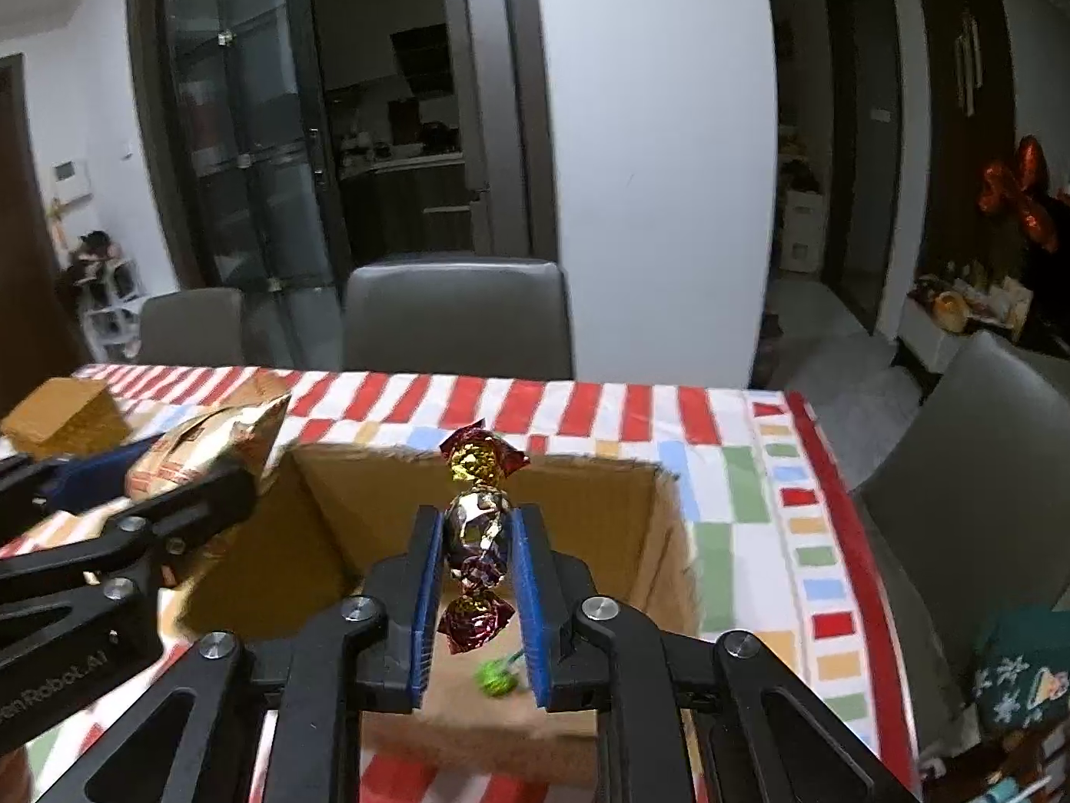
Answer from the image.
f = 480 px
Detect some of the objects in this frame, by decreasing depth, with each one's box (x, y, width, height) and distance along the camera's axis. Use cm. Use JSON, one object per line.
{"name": "gray chair", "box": [135, 288, 110, 78], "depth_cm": 78.5}
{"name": "gray chair", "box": [344, 255, 229, 126], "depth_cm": 71.4}
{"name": "open cardboard box", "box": [175, 444, 522, 341], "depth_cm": 31.5}
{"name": "green lollipop", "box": [474, 650, 49, 48], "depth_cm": 27.1}

